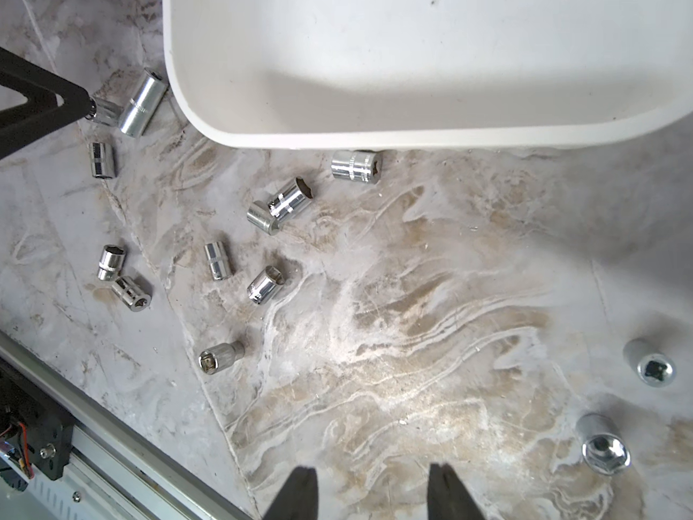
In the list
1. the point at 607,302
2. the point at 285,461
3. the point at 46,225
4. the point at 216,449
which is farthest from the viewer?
the point at 46,225

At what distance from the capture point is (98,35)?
1.043ft

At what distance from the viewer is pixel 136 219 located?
0.31 metres

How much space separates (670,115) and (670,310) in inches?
3.84

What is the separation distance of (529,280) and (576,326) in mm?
31

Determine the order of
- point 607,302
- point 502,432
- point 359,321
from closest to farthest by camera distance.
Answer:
point 607,302
point 502,432
point 359,321

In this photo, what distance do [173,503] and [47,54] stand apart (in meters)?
0.38

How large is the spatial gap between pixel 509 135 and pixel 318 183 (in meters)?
0.13

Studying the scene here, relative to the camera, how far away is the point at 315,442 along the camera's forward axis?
0.25 meters

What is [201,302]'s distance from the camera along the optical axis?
286mm

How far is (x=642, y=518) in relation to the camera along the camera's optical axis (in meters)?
0.16

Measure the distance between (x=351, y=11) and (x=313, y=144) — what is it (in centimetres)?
10.6

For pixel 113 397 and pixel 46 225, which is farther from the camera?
pixel 46 225

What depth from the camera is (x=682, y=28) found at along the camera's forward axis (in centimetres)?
14.7

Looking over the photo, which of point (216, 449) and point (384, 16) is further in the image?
point (216, 449)

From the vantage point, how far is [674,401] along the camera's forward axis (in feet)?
0.52

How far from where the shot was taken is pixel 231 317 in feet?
0.90

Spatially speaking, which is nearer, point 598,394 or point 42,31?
point 598,394

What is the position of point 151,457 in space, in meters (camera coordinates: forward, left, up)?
(0.324, 0.171, -0.163)

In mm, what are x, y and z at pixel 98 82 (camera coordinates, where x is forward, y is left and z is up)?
(322, 203, 135)

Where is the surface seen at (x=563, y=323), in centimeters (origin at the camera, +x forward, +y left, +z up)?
(17.7, -11.3, -3.1)

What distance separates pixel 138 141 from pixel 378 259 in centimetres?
22.1

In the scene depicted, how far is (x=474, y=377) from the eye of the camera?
19.8 centimetres
